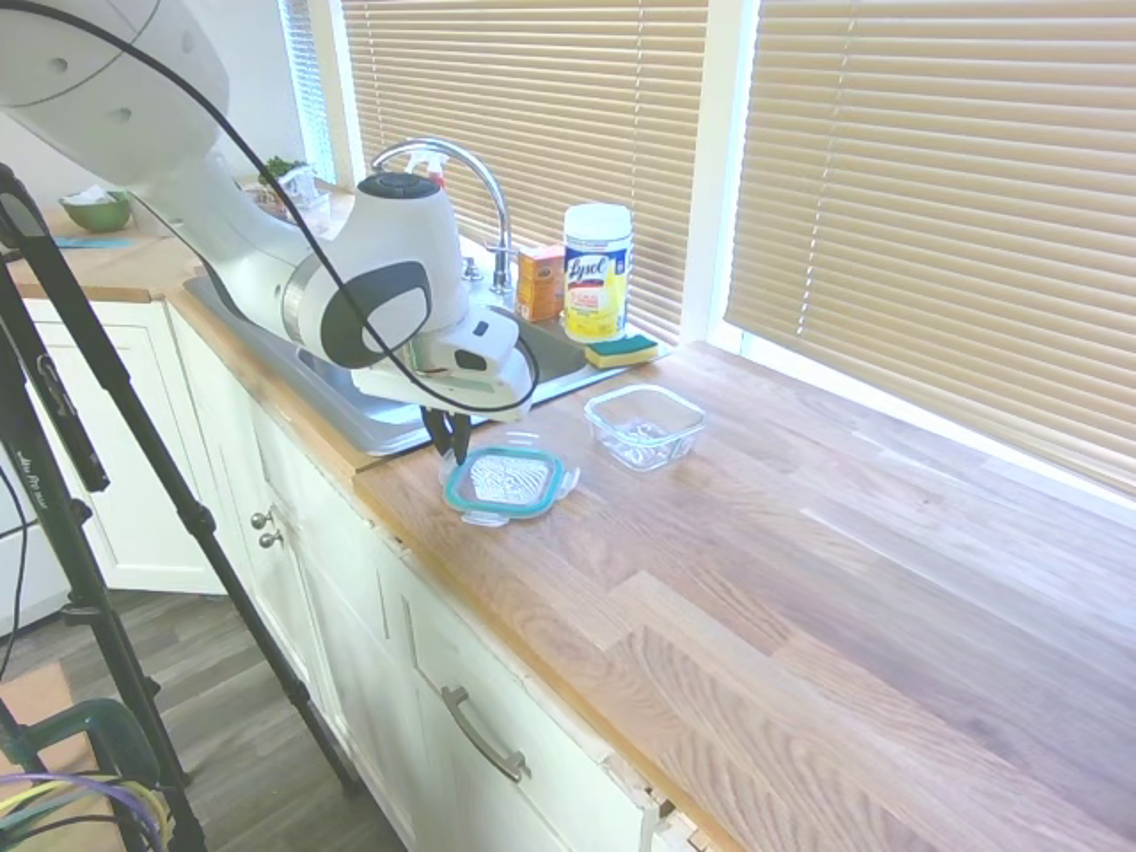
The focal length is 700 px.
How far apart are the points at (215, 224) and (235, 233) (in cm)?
2.1
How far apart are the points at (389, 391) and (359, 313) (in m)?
0.220
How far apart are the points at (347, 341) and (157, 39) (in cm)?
24.3
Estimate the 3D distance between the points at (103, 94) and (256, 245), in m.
0.236
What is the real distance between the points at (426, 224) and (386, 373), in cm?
20.7
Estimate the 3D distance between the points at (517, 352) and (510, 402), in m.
0.051
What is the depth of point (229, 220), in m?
0.562
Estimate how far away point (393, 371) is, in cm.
74.4
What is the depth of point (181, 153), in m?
0.398
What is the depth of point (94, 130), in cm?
36.6
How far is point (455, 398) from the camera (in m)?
0.739
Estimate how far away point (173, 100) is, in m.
0.374
